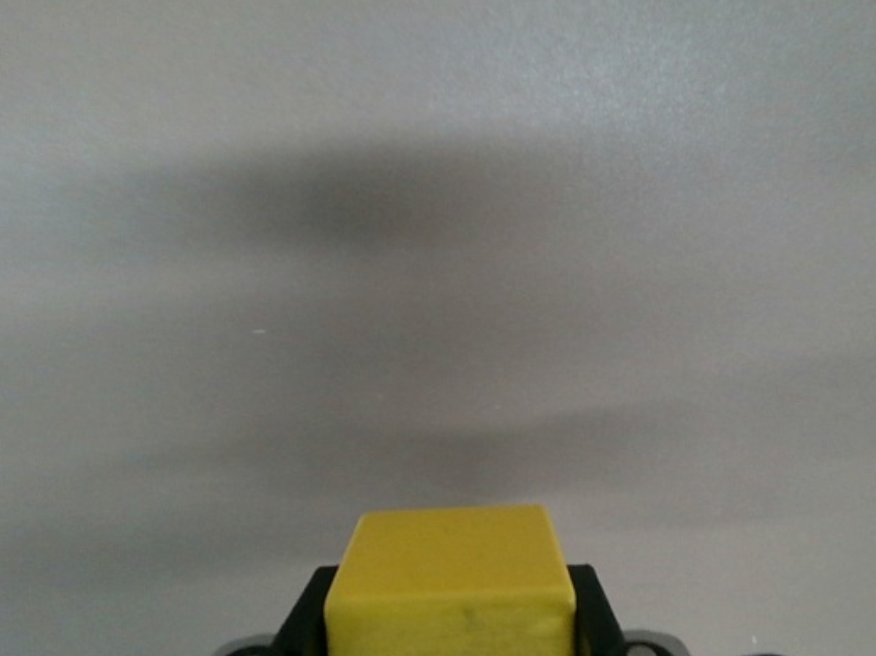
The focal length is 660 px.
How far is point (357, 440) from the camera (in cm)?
23.8
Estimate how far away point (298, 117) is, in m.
0.204
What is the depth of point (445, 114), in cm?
20.4
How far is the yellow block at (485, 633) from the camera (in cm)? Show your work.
Real span ≈ 4.8 cm
Edge pixels: (327, 636), (574, 632)
Apparent span = sqrt((574 - 327)^2 + (636 - 632)^2) = 247 px
Distance from the camera = focal length * real span / apparent span = 660 * 4.8 / 247 = 12.8 cm
